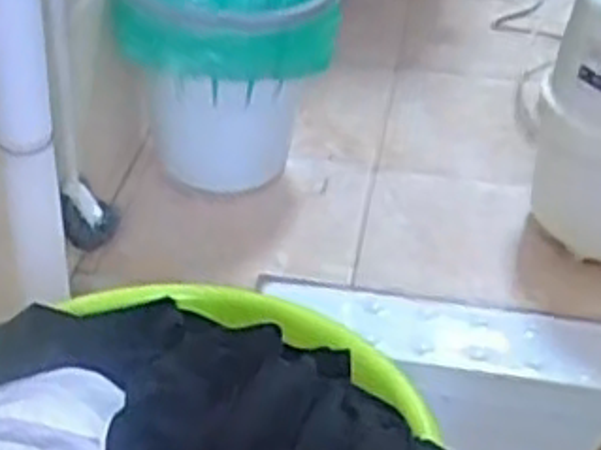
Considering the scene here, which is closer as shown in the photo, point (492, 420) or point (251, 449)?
point (251, 449)

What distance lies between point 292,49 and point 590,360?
18.31 inches

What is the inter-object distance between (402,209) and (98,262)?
14.90 inches

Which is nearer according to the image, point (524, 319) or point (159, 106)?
point (524, 319)

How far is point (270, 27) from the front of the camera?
117.2 centimetres

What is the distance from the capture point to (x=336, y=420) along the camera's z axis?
544 millimetres

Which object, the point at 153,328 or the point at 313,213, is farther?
the point at 313,213

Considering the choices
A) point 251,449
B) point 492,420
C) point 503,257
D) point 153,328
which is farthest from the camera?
point 503,257

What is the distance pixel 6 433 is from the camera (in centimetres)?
58.0

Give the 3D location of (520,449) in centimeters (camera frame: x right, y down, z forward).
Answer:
(22.8, 23.2, 113.6)

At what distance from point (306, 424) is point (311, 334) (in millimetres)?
194

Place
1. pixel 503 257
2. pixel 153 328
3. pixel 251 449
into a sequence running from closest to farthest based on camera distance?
1. pixel 251 449
2. pixel 153 328
3. pixel 503 257

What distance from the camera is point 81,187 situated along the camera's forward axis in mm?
1136

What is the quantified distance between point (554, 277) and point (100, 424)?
2.492ft

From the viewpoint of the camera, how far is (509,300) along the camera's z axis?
4.014 feet

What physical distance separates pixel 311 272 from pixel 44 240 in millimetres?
358

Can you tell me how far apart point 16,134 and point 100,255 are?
0.975 feet

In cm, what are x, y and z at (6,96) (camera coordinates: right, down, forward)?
(-24.6, -10.7, 88.9)

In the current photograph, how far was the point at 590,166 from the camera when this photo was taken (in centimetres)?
119.7

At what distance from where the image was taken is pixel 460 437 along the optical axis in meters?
1.150

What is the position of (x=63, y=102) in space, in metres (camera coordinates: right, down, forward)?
(-0.253, -0.130, 1.135)

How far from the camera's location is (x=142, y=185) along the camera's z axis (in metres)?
1.375

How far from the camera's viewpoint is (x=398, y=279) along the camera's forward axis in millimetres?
1272
